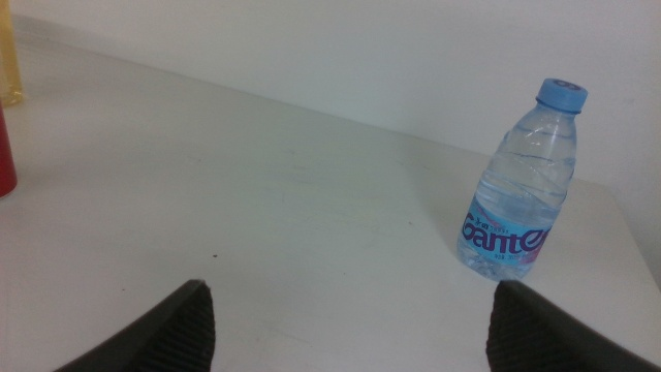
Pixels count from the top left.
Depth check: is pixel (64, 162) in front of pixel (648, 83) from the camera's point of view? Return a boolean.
true
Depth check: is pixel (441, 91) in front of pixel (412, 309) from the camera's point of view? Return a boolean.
false
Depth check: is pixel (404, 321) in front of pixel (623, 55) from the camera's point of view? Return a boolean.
true
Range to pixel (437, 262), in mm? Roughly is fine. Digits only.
408
